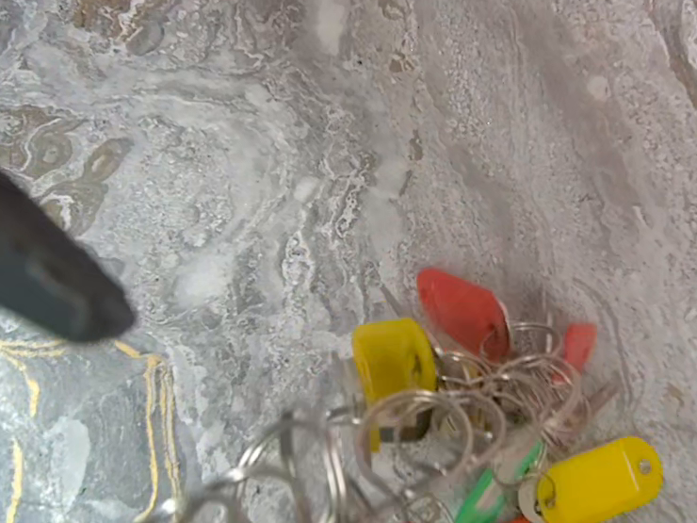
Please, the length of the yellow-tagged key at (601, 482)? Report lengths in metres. around 0.042 meters
